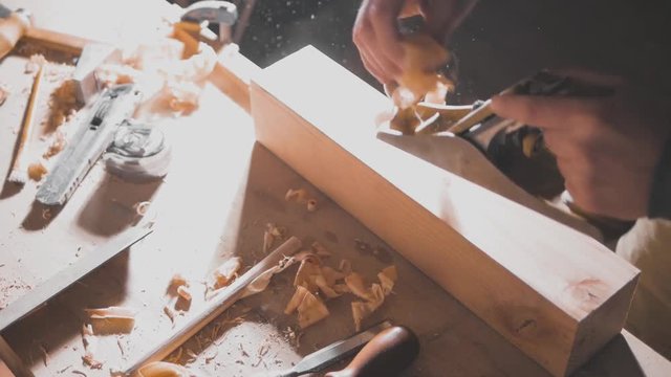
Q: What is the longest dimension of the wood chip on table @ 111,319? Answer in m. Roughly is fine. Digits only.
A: 0.04
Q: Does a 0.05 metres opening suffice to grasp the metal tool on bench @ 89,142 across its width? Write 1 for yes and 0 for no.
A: 1
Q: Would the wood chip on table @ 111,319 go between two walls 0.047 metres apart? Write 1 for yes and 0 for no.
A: 1
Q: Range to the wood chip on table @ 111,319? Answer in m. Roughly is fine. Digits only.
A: 0.87
